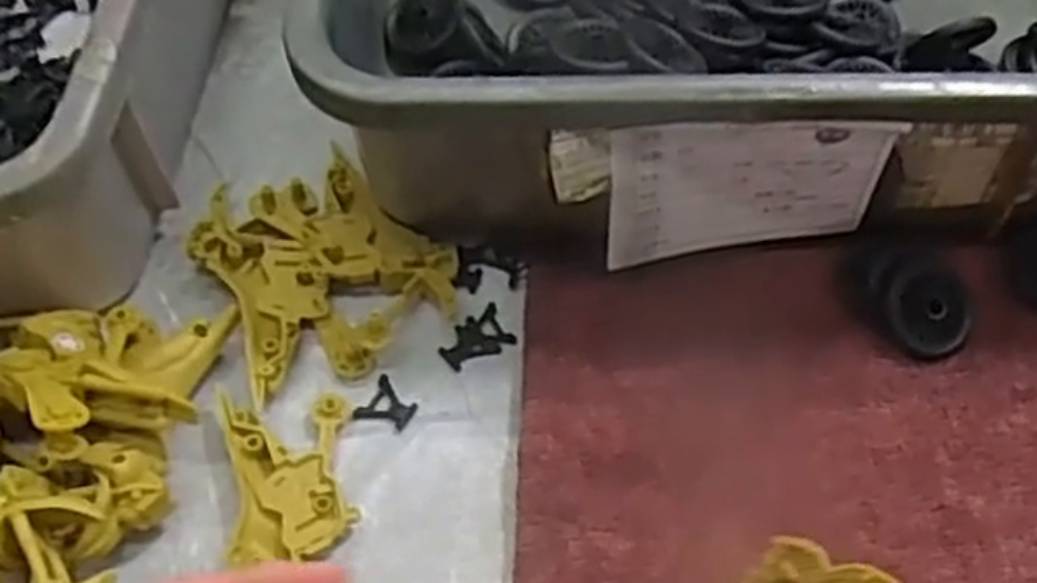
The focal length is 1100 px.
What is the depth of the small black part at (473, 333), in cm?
43.8
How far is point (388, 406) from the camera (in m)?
0.421
